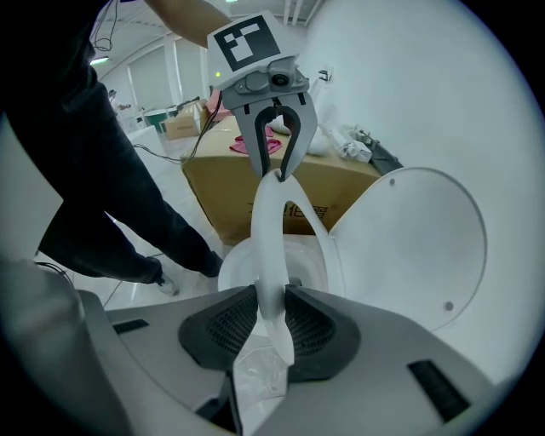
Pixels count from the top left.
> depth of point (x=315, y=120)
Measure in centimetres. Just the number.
13.1
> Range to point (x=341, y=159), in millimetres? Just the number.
417
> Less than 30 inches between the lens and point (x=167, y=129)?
nope
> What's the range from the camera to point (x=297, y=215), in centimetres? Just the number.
57.4
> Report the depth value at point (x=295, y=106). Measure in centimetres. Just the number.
12.6
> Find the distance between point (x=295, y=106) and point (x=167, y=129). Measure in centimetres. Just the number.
340.2
